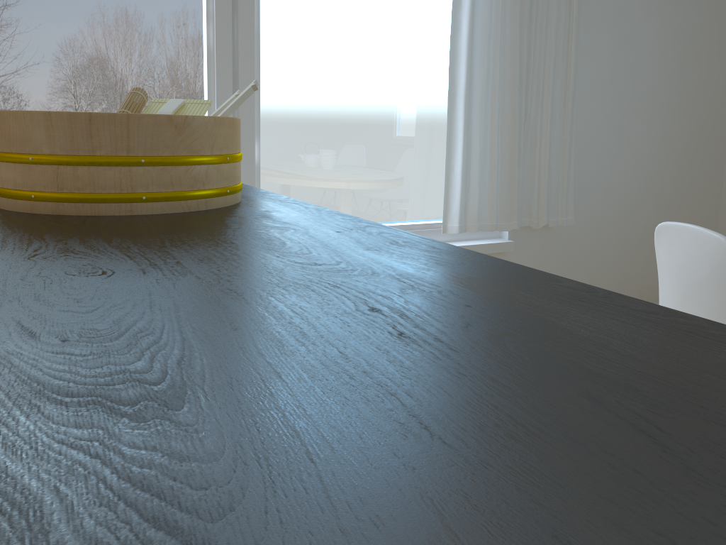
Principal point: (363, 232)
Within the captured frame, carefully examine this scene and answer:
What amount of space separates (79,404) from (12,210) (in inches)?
27.4

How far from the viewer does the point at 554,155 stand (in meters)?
3.08

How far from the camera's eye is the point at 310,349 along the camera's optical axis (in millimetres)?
360

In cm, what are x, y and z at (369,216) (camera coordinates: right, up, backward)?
(3, 7, -283)

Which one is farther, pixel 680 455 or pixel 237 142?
pixel 237 142

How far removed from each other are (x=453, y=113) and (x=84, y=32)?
1513 millimetres

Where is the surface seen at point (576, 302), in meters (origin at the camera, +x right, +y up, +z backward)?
(0.16, -0.05, -0.47)

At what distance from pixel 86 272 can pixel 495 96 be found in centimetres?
251

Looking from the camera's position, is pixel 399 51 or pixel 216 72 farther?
pixel 399 51

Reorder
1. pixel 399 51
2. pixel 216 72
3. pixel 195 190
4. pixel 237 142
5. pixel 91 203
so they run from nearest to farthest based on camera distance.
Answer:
pixel 91 203
pixel 195 190
pixel 237 142
pixel 216 72
pixel 399 51

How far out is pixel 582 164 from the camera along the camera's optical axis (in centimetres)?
328

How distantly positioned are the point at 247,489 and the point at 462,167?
2651mm

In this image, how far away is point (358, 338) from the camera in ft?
1.25

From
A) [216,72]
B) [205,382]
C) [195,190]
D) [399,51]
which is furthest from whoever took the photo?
[399,51]

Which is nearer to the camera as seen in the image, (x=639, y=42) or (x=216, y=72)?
(x=216, y=72)

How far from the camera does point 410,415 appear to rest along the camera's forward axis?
0.28m

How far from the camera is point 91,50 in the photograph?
7.20 feet

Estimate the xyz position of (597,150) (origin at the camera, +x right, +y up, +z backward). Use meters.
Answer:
(1.24, 0.43, -3.32)

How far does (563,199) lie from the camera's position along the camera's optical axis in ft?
10.3

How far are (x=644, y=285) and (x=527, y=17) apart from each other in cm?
178

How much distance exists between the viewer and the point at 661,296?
1.45 m

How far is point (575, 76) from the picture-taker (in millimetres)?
3065

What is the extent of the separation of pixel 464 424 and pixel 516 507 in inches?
2.4
